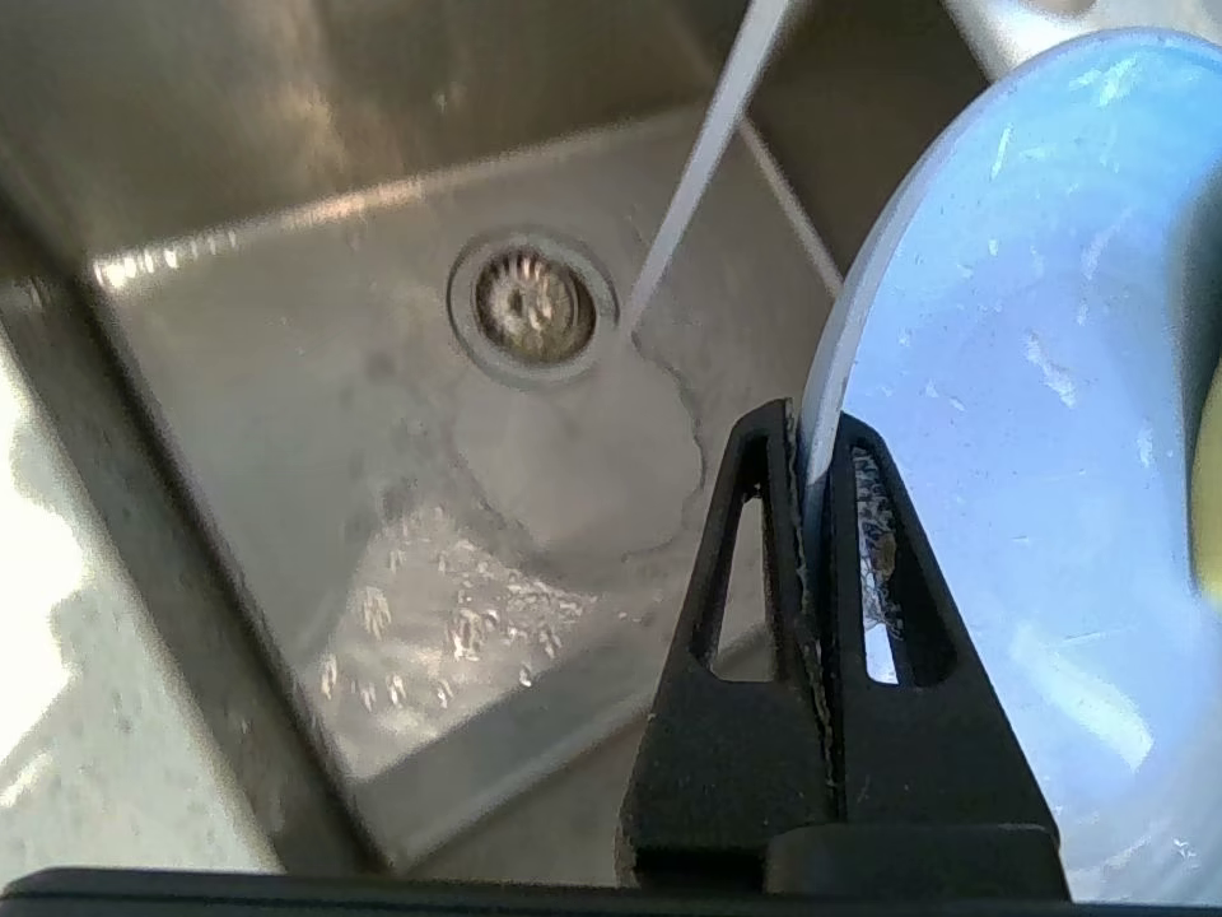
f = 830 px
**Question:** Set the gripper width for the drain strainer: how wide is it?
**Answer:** 4.3 in.

